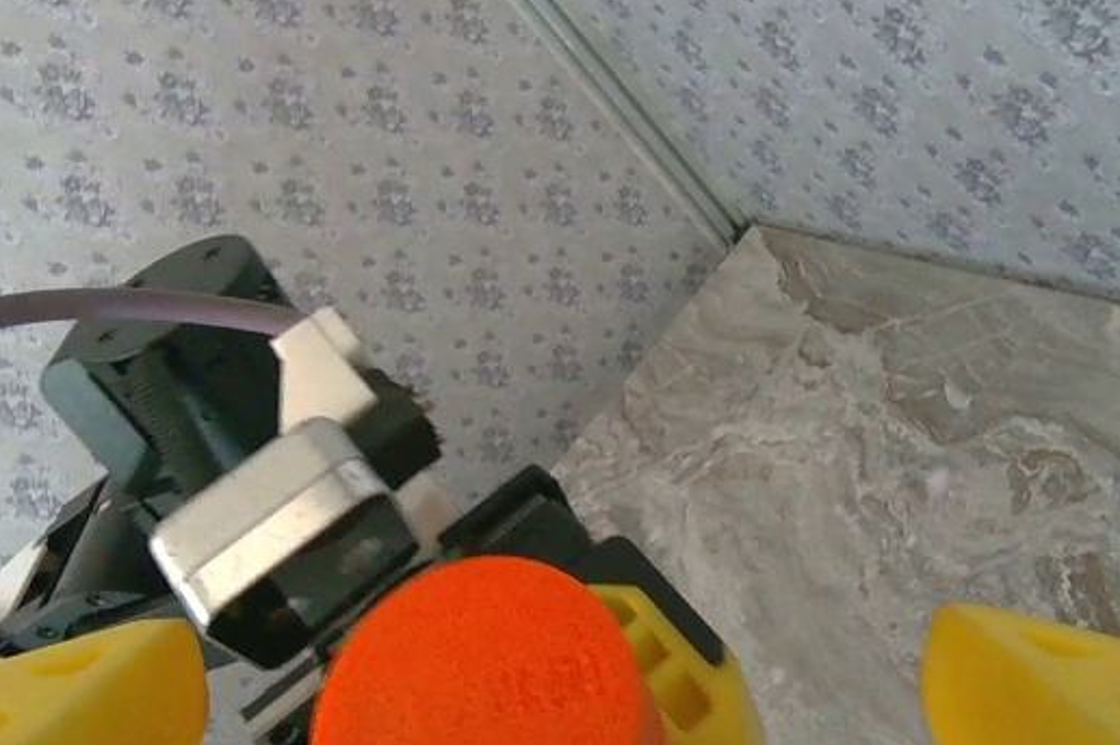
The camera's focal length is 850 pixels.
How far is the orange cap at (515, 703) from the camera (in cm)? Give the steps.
Real span: about 5.0 cm
Edges: (319, 703), (653, 703)
Apparent span = 653 - 319 = 334 px
Depth = focal length * real span / apparent span = 850 * 5.0 / 334 = 12.7 cm
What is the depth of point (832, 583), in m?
0.58
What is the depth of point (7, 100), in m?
0.66
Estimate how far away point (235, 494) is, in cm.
15.9
